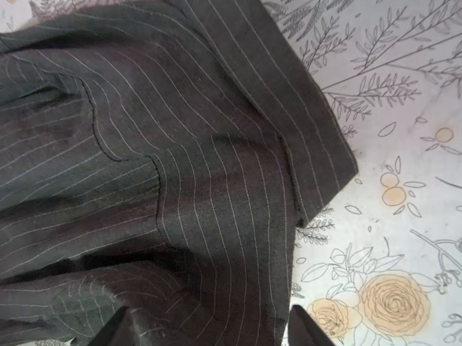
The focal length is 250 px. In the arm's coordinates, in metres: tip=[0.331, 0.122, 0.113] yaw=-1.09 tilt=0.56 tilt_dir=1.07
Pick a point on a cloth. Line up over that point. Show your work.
Cloth: pixel (78, 126)
Where the gripper would land: (246, 256)
Gap right in the picture ≈ -0.120 m
Gap up in the picture ≈ 0.085 m
Picture right, in the arm's axes = (cos(yaw), sin(yaw)) = (cos(-1.09), sin(-1.09)) = (0.462, -0.887)
Picture up, in the arm's axes = (-sin(yaw), cos(yaw)) = (0.887, 0.462)
Move = gap right × picture right + gap up × picture up = -0.120 × (0.462, -0.887) + 0.085 × (0.887, 0.462) = (0.020, 0.146) m
Goal = tip + move = (0.331, 0.122) + (0.020, 0.146) = (0.351, 0.268) m
Distance to move = √(0.020² + 0.146²) = 0.147 m
Already lined up (within 0.02 m)? 0.147 ≥ 0.02, so no
